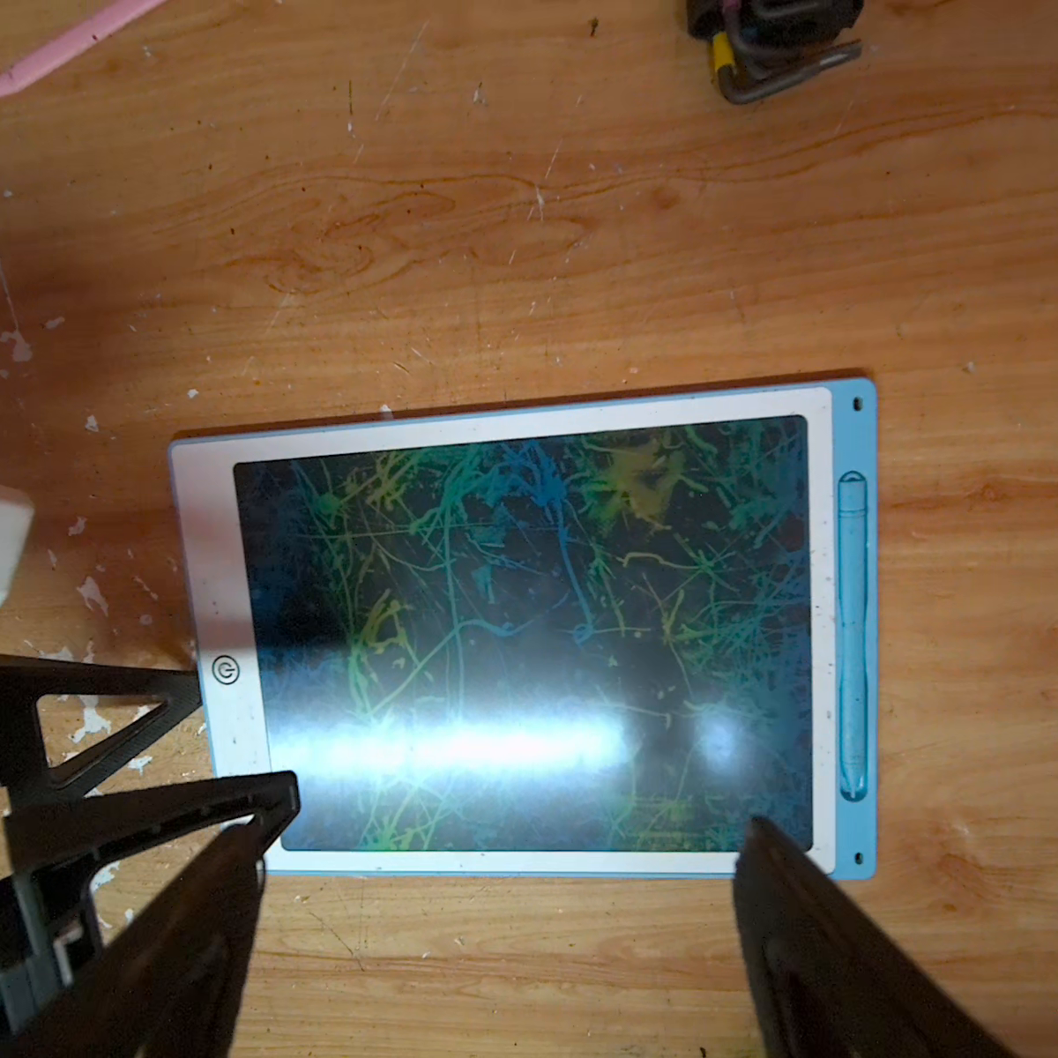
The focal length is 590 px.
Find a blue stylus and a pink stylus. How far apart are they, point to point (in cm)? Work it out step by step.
Blue stylus: pixel (850, 632), depth ≈ 23.2 cm
Pink stylus: pixel (65, 45), depth ≈ 24.1 cm
Difference in the image plane ≈ 38.4 cm
Depth difference = 24.1 - 23.2 = 0.9 cm
Straight-line distance = √(difference in the image plane² + depth difference²) = √(38.4² + 0.9²) = 38.4 cm
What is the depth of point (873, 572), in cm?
22.8
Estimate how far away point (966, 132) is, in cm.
20.6
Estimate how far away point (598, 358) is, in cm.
23.2
